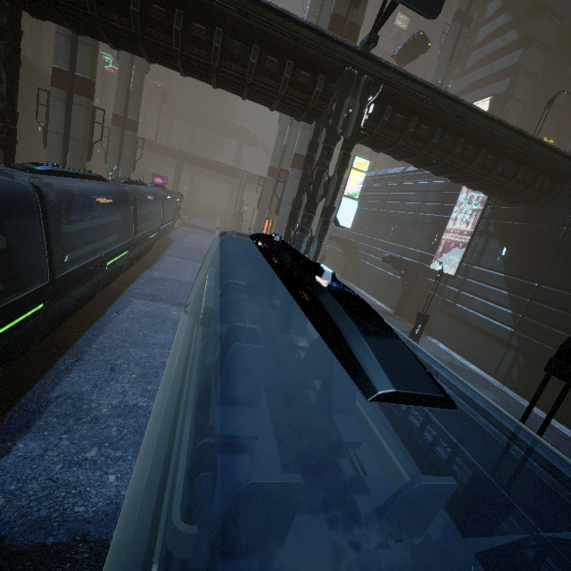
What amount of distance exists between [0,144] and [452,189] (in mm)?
27537

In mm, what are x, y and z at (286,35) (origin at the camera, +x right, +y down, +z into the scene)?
(49, -9135, 10422)

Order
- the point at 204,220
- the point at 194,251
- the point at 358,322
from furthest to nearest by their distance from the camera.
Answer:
1. the point at 204,220
2. the point at 194,251
3. the point at 358,322

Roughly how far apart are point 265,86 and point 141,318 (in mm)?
11901

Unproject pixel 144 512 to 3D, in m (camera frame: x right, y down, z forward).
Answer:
(-1.58, 2.55, 3.21)

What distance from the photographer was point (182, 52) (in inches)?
413

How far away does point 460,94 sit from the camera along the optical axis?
41.1m

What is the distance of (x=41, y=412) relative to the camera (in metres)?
7.78

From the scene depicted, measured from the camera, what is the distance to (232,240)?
7918 mm

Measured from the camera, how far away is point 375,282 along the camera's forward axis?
30578mm

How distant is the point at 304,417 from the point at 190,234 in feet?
143

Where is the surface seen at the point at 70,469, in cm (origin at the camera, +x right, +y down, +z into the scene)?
(-496, 426, 659)

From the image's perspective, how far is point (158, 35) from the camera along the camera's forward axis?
394 inches

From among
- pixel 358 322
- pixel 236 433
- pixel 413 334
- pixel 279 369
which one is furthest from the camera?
pixel 413 334

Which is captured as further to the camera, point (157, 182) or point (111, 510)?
point (157, 182)

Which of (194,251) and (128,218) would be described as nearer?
(128,218)

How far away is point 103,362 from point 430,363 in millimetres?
16207

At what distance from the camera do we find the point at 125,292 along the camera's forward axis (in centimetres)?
1677

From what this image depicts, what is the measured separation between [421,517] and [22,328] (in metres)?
9.55

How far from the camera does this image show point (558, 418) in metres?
13.8

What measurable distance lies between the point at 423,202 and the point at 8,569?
2995cm

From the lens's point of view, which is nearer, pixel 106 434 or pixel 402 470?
pixel 402 470

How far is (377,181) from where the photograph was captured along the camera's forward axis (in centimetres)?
3497
